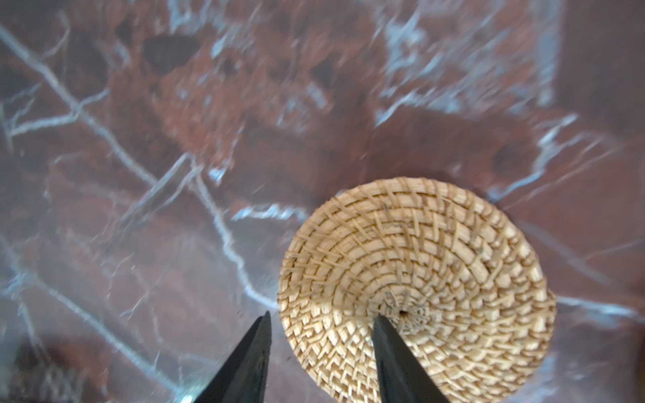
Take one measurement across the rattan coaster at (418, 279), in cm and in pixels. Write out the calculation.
Physical span ≈ 10.1 cm
Edge pixels: (278, 289), (549, 289)
Span in the image = 549 - 278 = 271 px
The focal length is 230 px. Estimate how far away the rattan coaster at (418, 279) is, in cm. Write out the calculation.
Depth = focal length × physical span / span in the image = 230 × 10.1 / 271 = 8.6 cm
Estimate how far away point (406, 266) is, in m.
0.088
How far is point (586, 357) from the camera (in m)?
0.087
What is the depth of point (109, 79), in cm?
10.4
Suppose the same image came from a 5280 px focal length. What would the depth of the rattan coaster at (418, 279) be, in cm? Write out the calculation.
Depth = focal length × physical span / span in the image = 5280 × 10.1 / 271 = 196.8 cm
